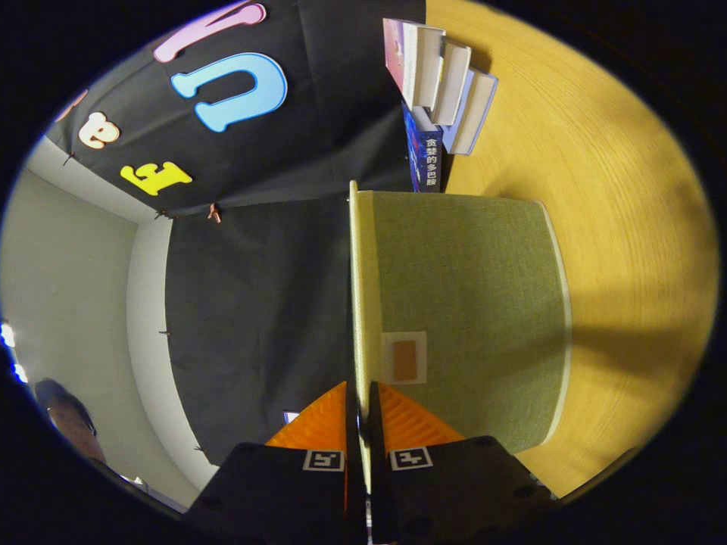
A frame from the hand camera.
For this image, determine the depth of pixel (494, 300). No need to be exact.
16 centimetres
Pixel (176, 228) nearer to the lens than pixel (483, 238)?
no
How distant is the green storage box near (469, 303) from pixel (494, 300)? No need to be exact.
2 centimetres
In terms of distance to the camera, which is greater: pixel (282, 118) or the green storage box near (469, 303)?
pixel (282, 118)
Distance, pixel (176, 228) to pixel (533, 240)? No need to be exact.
171 centimetres
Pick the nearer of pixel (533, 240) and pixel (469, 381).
pixel (469, 381)
